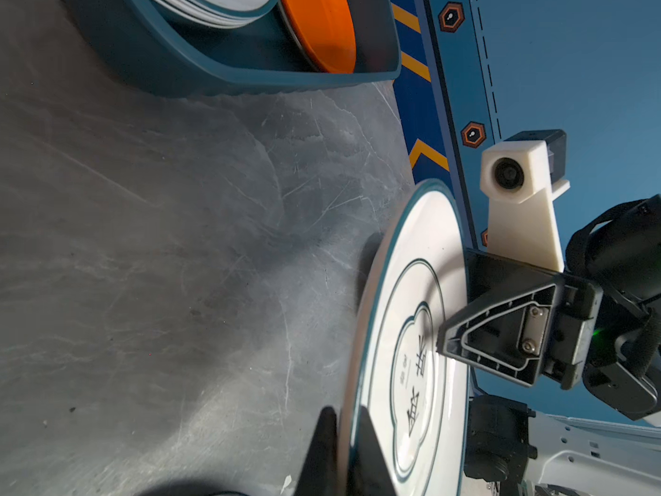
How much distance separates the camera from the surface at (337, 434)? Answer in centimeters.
Estimated at 7.8cm.
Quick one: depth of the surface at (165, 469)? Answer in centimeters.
Roughly 19.1cm from the viewpoint.
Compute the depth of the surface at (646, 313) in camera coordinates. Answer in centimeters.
Close to 22.1cm.
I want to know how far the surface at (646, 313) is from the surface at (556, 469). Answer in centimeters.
~23.1cm
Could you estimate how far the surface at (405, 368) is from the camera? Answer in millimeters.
About 146mm from the camera.
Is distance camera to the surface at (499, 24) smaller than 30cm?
Nope.
